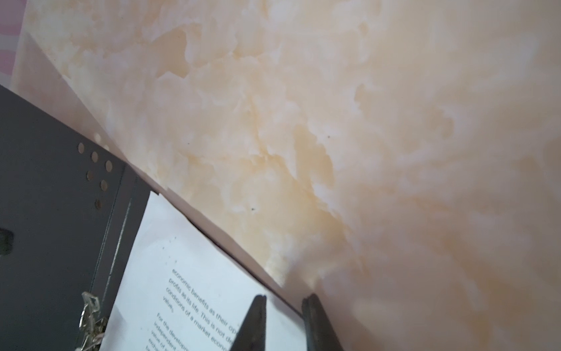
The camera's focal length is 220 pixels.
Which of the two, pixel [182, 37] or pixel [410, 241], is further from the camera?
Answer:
pixel [182, 37]
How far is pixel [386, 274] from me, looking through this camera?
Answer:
~8.5 cm
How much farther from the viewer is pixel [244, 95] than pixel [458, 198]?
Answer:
~4.2 cm
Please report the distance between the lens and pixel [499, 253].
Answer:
~7.0 cm
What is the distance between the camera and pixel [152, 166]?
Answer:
~15.0 cm
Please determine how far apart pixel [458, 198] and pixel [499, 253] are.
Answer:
~1.9 cm
